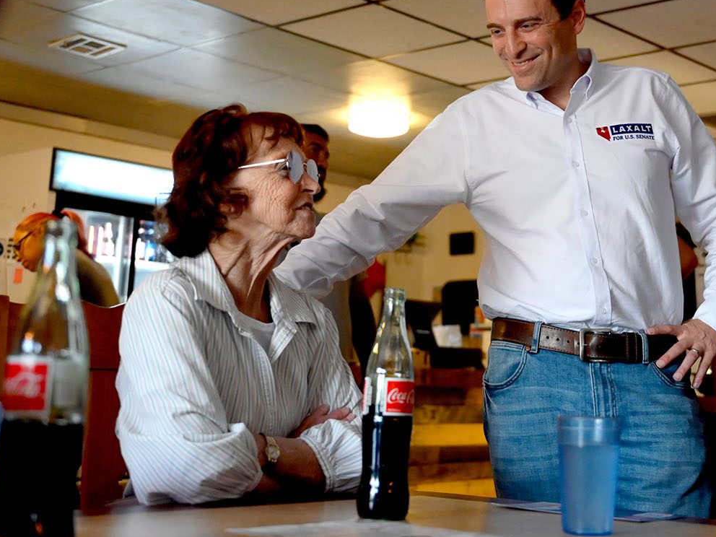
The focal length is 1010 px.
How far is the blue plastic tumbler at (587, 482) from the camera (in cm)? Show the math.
Edges: (587, 416), (587, 535)
True size ≈ 12.6 cm
Apparent size = 535 − 416 = 119 px
Distance = focal length × true size ÷ apparent size = 1010 × 12.6 ÷ 119 = 106.9 cm
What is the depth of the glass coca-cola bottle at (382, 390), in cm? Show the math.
Edges: (394, 287), (382, 520)
True size ≈ 27.3 cm
Apparent size = √((394 − 382)² + (520 − 287)²) = 233 px
Distance = focal length × true size ÷ apparent size = 1010 × 27.3 ÷ 233 = 118.3 cm
